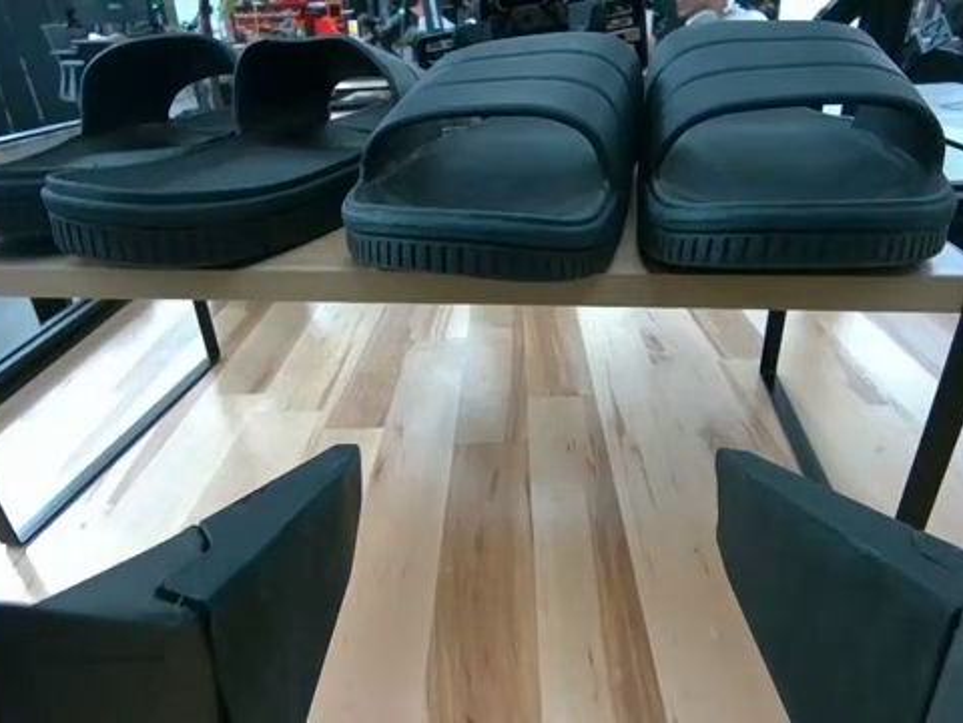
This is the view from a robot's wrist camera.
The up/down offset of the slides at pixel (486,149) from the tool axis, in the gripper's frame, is 2 inches up.
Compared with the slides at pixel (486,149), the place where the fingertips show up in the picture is lower.
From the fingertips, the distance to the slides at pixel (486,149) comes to 6 inches.
